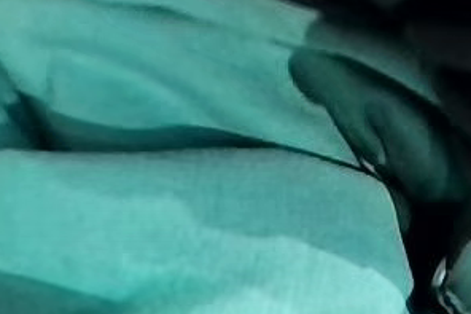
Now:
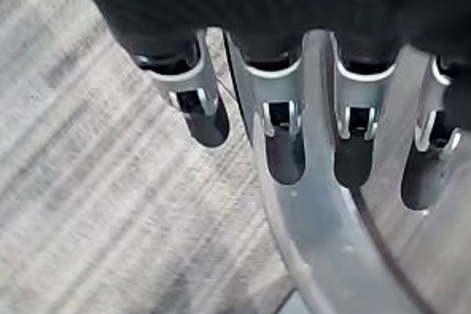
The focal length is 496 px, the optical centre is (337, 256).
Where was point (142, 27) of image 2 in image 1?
on the gripper
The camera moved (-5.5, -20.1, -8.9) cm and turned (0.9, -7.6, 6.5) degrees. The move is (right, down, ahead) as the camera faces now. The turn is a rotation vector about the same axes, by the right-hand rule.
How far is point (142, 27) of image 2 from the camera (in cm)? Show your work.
Match in image 1: it moves with the camera, so can't triangulate
Depth ≈ 8.8 cm
